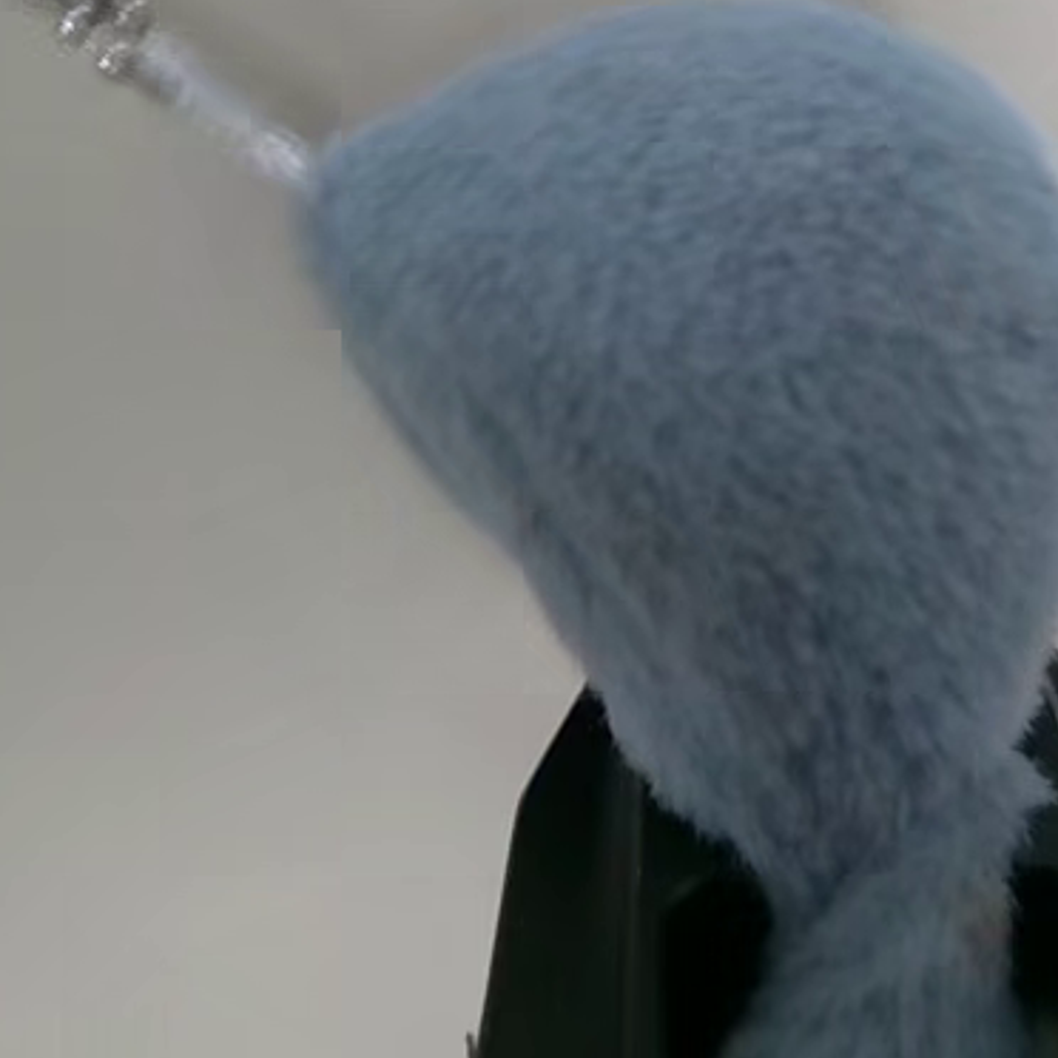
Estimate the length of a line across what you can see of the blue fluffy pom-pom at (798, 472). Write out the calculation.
True size ≈ 6.3 cm
Opposite edges: (586, 21), (1009, 919)
Apparent size = √((1009 - 586)² + (919 - 21)²) = 993 px
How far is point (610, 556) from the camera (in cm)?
6.3
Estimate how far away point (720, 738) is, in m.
0.062
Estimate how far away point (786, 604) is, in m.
0.061
